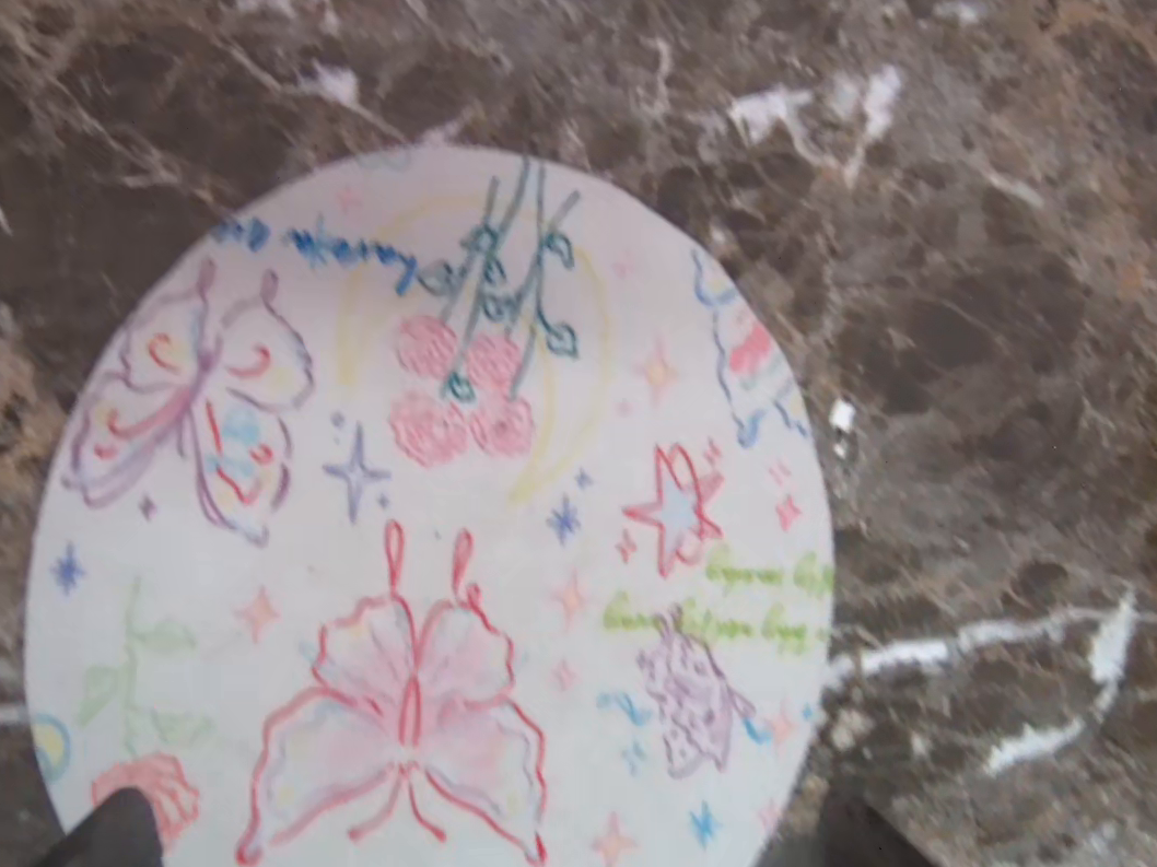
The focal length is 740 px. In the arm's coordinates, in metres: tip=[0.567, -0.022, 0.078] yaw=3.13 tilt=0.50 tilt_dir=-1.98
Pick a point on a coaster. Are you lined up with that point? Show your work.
Coaster: at (428, 618)
Where the gripper would land: (428, 662)
Offset right in the picture ~ 0.000 m
Offset up in the picture ~ 0.009 m
Picture right, in the arm's axes = (cos(yaw), sin(yaw)) = (cos(3.13), sin(3.13)) = (-1.000, 0.012)
Picture up, in the arm's axes = (-sin(yaw), cos(yaw)) = (-0.012, -1.000)
Move = offset right * picture right + offset up * picture up = 0.000 * (-1.000, 0.012) + 0.009 * (-0.012, -1.000) = (0.000, -0.009) m
New position = tip + move = (0.567, -0.022) + (0.000, -0.009) = (0.567, -0.031) m
Distance to move = sqrt(0.000**2 + (-0.009)**2) = 0.009 m
Lined up (within 0.02 m)? 0.009 < 0.02, so yes
